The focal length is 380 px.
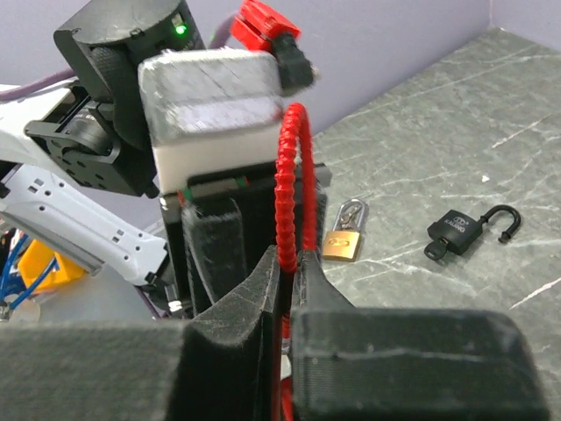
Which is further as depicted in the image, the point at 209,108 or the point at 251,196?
the point at 251,196

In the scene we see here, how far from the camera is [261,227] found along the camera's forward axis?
0.166m

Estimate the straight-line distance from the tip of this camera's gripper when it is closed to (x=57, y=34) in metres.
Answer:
0.162

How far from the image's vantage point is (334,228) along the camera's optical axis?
619 millimetres

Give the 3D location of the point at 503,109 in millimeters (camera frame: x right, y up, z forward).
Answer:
(378, 172, 613)

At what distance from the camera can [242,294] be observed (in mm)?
97

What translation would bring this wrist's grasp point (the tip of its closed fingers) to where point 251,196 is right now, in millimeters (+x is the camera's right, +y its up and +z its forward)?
(-18, 24, 11)

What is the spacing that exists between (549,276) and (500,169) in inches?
7.25

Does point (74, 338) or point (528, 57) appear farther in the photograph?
point (528, 57)

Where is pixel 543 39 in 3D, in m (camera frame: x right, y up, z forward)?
(0.489, 0.319, 0.663)

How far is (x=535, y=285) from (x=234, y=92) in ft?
1.505

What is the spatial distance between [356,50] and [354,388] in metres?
0.802

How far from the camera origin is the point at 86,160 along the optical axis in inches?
9.94

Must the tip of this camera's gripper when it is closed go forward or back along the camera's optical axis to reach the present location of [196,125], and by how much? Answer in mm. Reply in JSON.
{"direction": "back", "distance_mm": 29}

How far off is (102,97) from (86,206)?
29.8cm

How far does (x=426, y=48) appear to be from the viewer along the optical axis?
0.785 metres

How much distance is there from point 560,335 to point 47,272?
2.987 ft

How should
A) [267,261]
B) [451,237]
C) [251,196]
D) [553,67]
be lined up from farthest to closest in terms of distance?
[553,67], [451,237], [251,196], [267,261]

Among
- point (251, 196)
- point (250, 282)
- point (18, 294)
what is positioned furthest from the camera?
point (18, 294)

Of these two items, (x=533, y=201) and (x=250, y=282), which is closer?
(x=250, y=282)

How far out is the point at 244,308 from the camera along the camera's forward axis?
0.285ft

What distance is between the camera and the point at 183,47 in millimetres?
187

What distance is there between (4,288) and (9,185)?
567 millimetres

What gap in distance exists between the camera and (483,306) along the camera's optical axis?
0.442 meters

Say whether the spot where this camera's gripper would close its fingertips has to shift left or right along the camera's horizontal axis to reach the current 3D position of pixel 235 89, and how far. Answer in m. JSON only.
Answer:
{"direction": "left", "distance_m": 0.020}

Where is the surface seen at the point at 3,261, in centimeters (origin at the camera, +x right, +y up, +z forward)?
(-85.3, -15.9, 123.4)

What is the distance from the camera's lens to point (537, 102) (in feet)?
1.932
